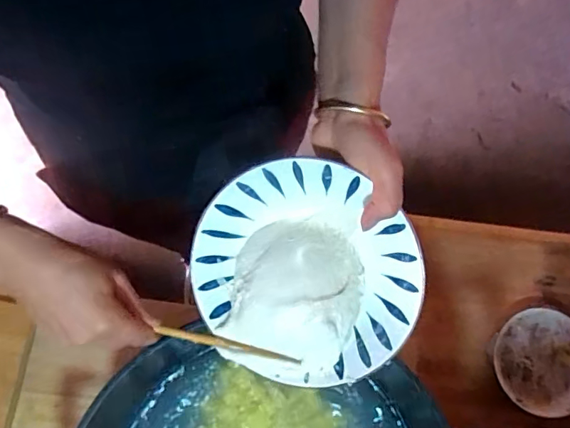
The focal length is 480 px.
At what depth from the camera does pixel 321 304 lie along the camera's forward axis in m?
0.398

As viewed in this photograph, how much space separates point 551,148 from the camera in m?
1.596

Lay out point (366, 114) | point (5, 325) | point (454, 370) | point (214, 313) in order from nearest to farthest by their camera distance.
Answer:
point (366, 114), point (214, 313), point (5, 325), point (454, 370)

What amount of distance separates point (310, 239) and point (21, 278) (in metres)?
0.229

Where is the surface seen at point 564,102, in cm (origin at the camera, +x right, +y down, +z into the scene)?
(97.2, -38.6, 164.3)

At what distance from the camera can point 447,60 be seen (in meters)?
1.713

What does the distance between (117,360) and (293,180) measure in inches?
16.10

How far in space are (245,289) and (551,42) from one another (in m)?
1.748

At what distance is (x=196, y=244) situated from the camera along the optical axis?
0.417 meters

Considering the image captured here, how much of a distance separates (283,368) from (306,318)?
5.6 cm

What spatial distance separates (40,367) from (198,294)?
1.198 feet

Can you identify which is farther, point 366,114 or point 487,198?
point 487,198

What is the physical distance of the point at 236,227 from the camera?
433mm

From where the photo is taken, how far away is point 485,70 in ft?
5.449

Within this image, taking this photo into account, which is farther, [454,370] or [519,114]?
[519,114]

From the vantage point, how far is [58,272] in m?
0.362

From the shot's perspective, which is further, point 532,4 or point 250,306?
point 532,4

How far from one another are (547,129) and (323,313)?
1522mm

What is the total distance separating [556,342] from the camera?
0.872m

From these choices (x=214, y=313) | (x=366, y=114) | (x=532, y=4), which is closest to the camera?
(x=366, y=114)

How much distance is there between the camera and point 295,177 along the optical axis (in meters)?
0.404

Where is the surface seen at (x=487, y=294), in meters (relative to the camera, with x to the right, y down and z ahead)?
(0.396, 0.158, 0.933)

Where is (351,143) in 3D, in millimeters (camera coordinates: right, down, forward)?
(52, -55, 372)
